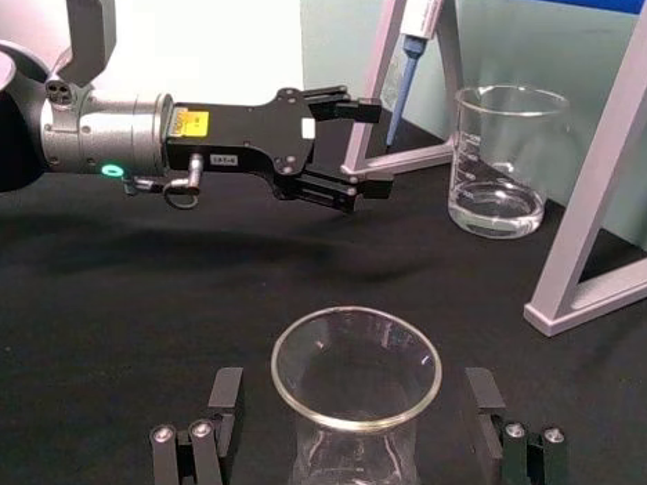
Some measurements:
Which is the more distant of the spot at pixel (20, 354) and the spot at pixel (582, 408)?
A. the spot at pixel (20, 354)
B. the spot at pixel (582, 408)
A.

i need the depth for the spot at pixel (94, 173)
A. 80.3 cm
B. 53.7 cm
C. 24.1 cm
D. 36.0 cm
D.

How far does the camera sit from the spot at pixel (571, 413)?
A. 17.5 cm
B. 56.6 cm
C. 9.7 cm
D. 31.5 cm
D.

Camera distance of the spot at pixel (42, 480)?
A. 3.6 cm
B. 14.3 cm
C. 7.2 cm
D. 28.5 cm
D.

What distance is the spot at pixel (39, 459) from the camera at?
A. 29.6 cm
B. 60.6 cm
A.

In the actual world, the spot at pixel (571, 413) is how far from the spot at pixel (20, 354)?
A. 20.1 cm
B. 61.0 cm
C. 11.5 cm
D. 35.0 cm
D.

What distance separates the spot at pixel (42, 480) from the spot at pixel (94, 173)?
A. 8.7 cm
B. 18.4 cm
B.

